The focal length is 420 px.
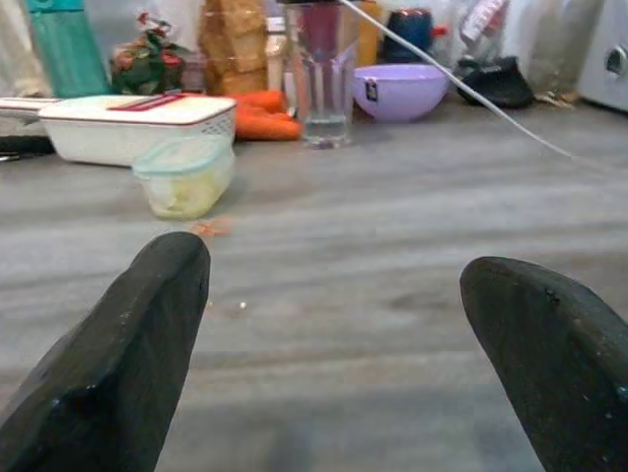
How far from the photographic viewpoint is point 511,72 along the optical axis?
60.3cm

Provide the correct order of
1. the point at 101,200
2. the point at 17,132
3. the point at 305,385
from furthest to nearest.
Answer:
the point at 17,132 → the point at 101,200 → the point at 305,385

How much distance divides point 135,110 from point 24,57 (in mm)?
430

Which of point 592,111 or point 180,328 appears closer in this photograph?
point 180,328

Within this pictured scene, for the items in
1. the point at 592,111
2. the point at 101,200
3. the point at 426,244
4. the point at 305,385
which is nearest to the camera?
the point at 305,385

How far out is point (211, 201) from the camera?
0.323m

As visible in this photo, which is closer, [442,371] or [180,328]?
[180,328]

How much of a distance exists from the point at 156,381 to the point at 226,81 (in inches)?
24.39

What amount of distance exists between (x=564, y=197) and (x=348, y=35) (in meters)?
0.249

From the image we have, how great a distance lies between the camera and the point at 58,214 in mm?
340

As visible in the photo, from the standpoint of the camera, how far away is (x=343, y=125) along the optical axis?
0.471 metres

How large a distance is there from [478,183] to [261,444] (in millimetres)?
292

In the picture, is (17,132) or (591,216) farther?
(17,132)

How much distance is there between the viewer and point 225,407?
164 mm

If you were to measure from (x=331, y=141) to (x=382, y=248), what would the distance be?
0.775 feet

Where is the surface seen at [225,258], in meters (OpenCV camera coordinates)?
(-0.056, 0.014, 0.266)

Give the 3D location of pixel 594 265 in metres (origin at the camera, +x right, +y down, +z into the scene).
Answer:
(0.162, 0.017, 0.238)

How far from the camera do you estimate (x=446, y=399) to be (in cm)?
16.2

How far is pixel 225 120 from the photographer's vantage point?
1.400 ft

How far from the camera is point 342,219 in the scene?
1.011ft

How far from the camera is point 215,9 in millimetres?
582

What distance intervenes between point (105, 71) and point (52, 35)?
2.81 inches

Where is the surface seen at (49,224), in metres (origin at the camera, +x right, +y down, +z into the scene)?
(-0.207, -0.009, 0.323)
